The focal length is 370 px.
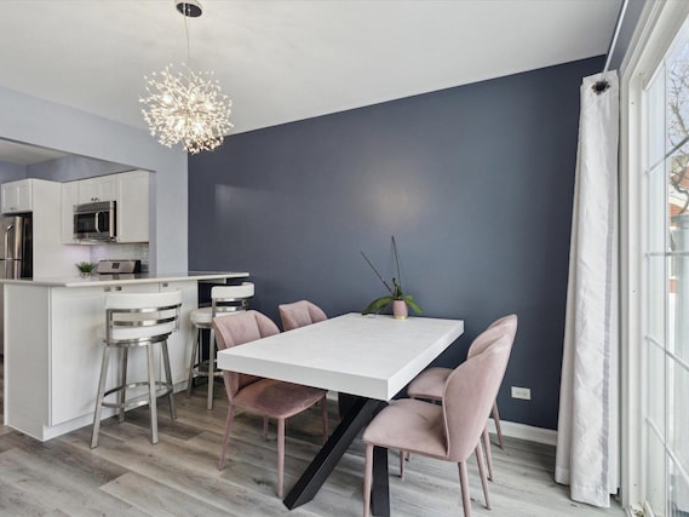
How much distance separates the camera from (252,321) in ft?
7.58

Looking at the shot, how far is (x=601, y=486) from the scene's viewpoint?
1831mm

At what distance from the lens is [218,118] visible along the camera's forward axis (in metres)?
2.35

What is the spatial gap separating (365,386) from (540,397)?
1.78 m

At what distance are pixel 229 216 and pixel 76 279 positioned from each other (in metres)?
1.53

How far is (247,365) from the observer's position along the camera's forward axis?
1672mm

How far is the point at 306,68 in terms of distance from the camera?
102 inches

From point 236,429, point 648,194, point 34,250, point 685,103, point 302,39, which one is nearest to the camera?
point 685,103

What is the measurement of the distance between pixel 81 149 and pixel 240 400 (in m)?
2.79

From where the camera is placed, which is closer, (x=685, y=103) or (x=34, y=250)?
(x=685, y=103)

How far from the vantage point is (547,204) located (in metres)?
2.49

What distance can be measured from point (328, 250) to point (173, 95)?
1.74m

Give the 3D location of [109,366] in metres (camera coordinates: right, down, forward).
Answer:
(-1.82, 0.84, 2.89)

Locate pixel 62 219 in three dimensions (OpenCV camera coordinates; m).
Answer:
(-3.76, -0.52, 4.98)

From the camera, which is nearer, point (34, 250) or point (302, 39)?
point (302, 39)

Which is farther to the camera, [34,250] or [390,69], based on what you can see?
[34,250]

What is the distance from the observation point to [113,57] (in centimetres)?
245

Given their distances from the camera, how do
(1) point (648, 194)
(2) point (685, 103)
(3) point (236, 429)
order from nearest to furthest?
(2) point (685, 103)
(1) point (648, 194)
(3) point (236, 429)

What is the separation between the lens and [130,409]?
3.07 meters

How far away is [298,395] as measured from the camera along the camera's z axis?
2.11 m

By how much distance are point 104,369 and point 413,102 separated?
9.92ft

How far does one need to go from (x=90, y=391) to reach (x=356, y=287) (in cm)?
218

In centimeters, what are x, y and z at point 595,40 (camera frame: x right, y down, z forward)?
(153, -133, 220)
